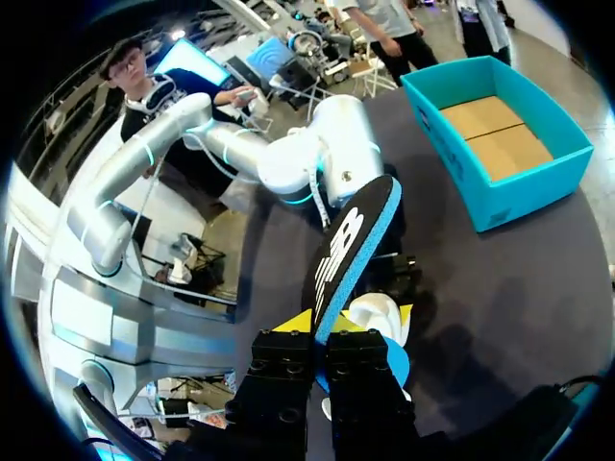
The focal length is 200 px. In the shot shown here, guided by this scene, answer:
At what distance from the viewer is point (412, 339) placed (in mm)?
282

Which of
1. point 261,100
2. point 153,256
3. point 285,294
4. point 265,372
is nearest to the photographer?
point 265,372

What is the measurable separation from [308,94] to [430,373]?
9.329 ft

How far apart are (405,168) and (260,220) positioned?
1.532ft

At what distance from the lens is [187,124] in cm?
39.0

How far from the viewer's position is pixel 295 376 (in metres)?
0.066

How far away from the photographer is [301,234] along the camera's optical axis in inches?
20.40

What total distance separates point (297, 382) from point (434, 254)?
1.085ft

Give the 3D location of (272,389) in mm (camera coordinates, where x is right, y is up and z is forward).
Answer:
(-18, -57, 58)

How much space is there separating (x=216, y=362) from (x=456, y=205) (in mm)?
1008

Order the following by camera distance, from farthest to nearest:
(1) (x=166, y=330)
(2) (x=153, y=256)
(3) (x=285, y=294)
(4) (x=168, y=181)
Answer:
(4) (x=168, y=181) > (2) (x=153, y=256) > (1) (x=166, y=330) > (3) (x=285, y=294)

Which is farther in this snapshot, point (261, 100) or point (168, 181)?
point (261, 100)

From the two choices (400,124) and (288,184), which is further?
(400,124)

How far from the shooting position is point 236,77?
346.2cm

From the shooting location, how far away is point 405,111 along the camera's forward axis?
1.585 feet

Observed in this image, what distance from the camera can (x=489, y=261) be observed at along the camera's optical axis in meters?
0.251

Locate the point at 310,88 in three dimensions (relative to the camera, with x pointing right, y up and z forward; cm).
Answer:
(-12.8, 184.8, 204.9)

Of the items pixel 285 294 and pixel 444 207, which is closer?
pixel 444 207

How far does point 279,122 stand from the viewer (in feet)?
10.006

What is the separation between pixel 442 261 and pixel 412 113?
43.4 cm

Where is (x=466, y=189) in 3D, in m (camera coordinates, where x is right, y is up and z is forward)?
(0.248, 0.079, 0.274)

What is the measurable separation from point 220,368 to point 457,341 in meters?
0.932

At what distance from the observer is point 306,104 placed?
105.57 inches
